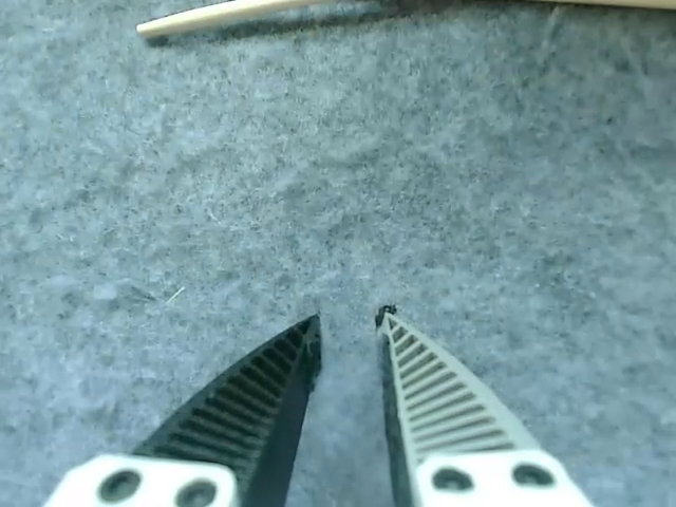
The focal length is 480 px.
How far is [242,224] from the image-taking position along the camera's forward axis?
0.145m

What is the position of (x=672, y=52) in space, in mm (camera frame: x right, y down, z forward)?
(91, -55, 129)

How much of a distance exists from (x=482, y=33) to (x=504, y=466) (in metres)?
0.121

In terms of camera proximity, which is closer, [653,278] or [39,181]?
[653,278]

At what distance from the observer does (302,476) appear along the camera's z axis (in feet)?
0.440

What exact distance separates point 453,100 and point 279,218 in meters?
0.061

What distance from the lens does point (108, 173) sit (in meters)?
0.153

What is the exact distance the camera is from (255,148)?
147 mm

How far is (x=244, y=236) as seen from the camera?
5.68 inches

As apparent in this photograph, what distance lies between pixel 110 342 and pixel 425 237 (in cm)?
10.1

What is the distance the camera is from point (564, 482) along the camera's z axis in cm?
6.2

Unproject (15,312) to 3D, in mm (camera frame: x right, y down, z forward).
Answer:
(-104, 19, 154)

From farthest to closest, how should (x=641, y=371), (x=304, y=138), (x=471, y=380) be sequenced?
(x=304, y=138), (x=641, y=371), (x=471, y=380)

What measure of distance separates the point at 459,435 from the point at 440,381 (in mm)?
15

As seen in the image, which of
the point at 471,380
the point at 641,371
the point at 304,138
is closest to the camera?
the point at 471,380

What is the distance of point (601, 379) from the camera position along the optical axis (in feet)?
0.407

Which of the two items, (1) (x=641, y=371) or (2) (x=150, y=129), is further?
(2) (x=150, y=129)

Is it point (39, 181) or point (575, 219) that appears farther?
point (39, 181)

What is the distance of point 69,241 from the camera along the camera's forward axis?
0.153 m

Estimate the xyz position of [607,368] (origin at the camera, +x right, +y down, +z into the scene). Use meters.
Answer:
(0.070, 0.030, 0.124)

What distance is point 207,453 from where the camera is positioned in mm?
83

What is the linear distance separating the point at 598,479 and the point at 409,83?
4.65 inches

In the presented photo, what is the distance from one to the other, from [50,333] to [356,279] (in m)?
0.099
